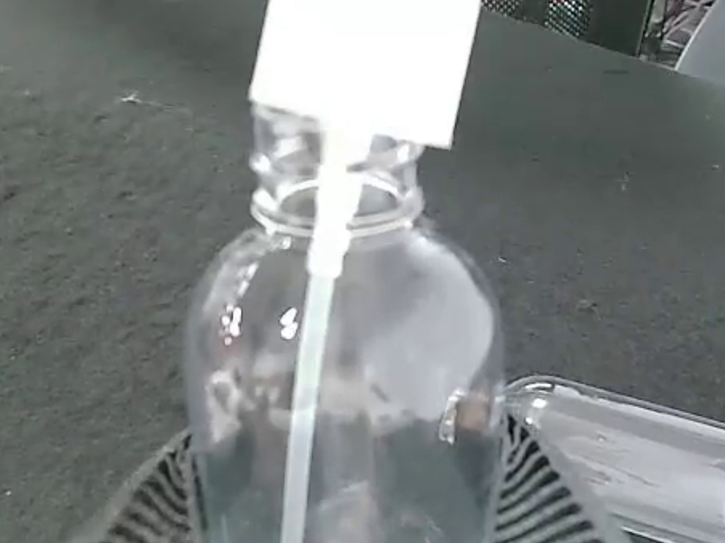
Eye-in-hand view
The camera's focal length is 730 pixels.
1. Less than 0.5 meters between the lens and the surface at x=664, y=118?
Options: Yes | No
Yes
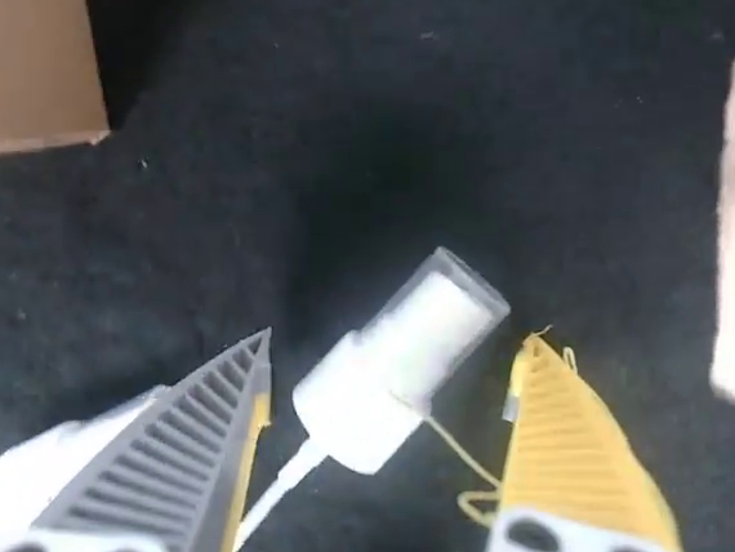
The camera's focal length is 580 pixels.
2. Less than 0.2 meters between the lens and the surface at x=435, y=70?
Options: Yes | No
Yes
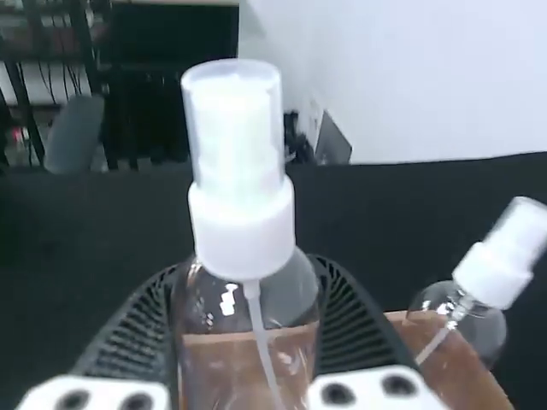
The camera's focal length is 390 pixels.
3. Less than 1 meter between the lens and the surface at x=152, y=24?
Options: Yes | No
No
